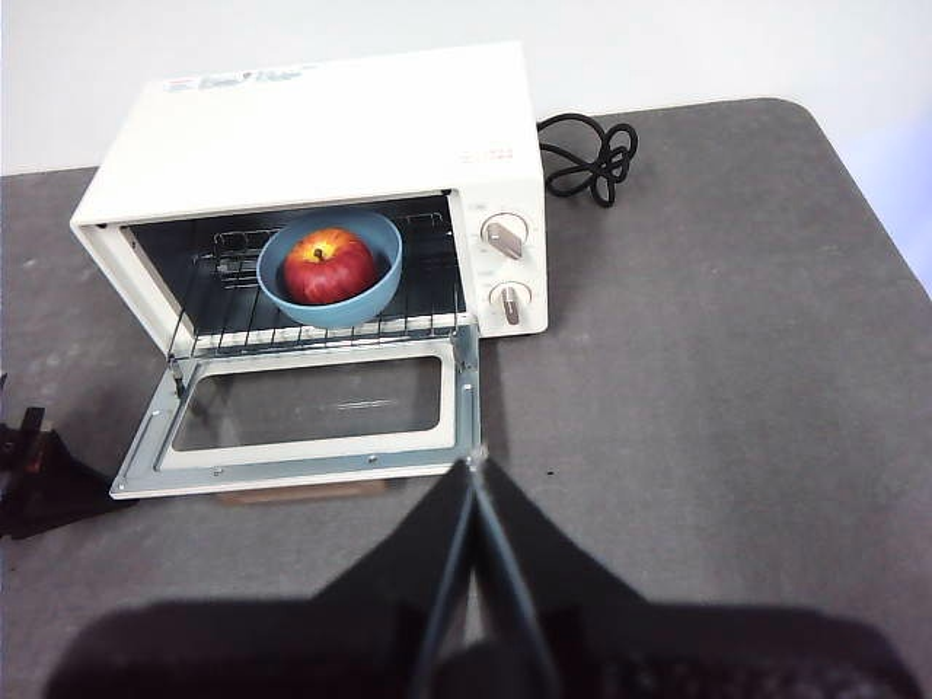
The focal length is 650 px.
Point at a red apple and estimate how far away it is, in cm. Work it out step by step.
Pixel: (328, 265)
Endpoints: (284, 284), (369, 250)
Apparent size = √((369 − 284)² + (284 − 250)²) = 92 px
Physical size ≈ 7.5 cm
Distance from the camera = focal length × physical size ÷ apparent size = 650 × 7.5 ÷ 92 = 53.0 cm
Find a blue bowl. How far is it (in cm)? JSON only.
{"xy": [337, 305], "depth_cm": 50.5}
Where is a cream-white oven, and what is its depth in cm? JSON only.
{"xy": [322, 123], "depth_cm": 54.3}
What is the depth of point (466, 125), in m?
0.522
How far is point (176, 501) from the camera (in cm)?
56.2
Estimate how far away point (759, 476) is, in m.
0.531
